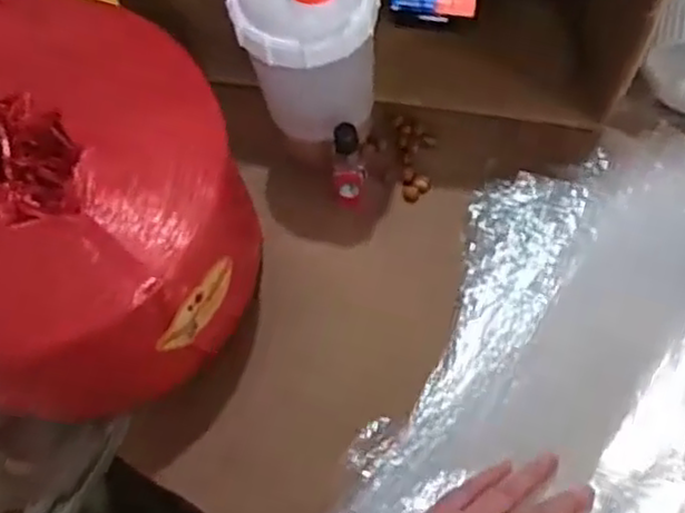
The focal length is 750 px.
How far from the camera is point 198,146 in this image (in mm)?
500

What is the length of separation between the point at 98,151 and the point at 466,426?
296 mm

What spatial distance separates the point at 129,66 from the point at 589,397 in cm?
38.0

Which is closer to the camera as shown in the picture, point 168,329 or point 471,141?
point 168,329

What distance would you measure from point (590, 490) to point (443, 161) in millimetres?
282

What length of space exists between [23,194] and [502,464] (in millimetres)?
371

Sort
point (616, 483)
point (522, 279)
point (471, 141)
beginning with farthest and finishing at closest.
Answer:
point (471, 141)
point (522, 279)
point (616, 483)

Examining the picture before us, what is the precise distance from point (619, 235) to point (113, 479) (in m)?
0.40

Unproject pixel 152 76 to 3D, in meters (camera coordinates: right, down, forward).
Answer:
(-0.122, -0.117, 0.516)

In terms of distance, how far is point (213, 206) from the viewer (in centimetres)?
48.2

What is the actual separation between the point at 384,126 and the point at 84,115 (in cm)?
22.6

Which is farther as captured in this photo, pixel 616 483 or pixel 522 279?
pixel 522 279

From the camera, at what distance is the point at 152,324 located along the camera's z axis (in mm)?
462

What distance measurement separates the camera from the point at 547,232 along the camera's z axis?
531 mm

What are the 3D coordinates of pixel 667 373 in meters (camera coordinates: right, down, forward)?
(0.223, 0.080, 0.492)

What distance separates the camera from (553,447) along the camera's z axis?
489mm

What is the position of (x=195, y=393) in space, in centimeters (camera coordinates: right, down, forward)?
(-10.1, 9.8, 53.6)

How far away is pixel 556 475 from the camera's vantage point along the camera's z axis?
18.70 inches

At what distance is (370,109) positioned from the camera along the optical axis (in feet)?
1.94

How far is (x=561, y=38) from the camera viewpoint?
62.8 cm

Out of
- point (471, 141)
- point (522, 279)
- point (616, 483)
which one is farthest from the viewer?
point (471, 141)

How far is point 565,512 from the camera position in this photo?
0.46m
